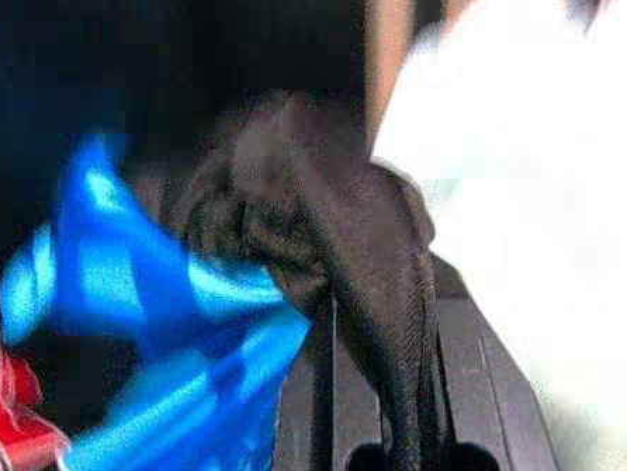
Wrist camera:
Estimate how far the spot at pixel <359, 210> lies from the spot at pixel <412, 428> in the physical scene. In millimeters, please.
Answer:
35
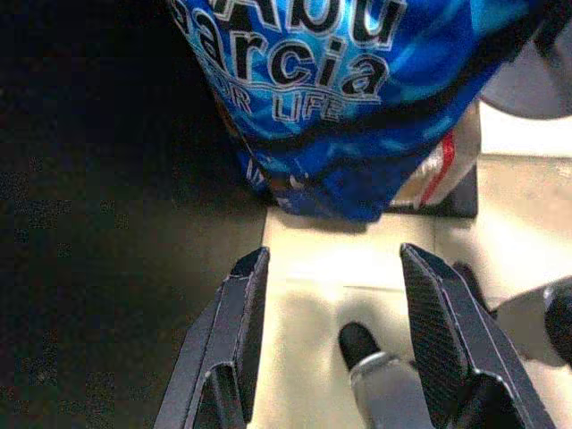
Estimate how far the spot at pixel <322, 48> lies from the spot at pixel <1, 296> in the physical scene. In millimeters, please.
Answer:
259
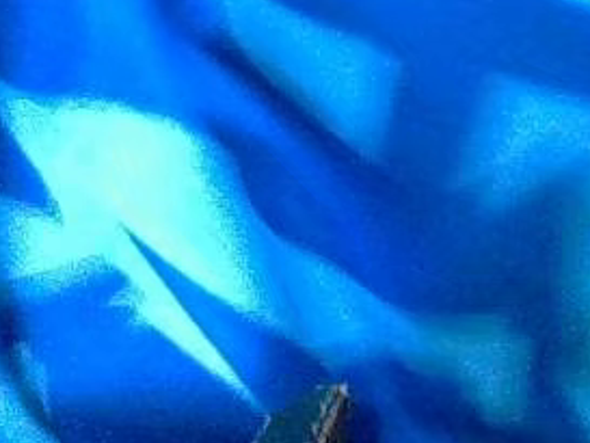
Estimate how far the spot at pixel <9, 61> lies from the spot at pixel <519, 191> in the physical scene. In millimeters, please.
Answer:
70
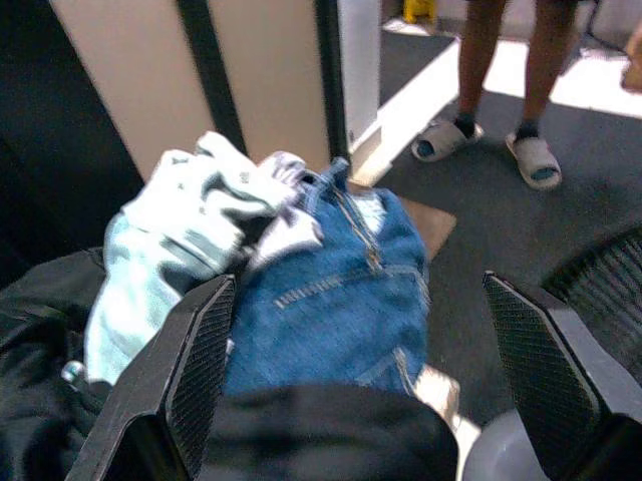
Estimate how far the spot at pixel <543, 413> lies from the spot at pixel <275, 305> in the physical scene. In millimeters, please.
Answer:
155
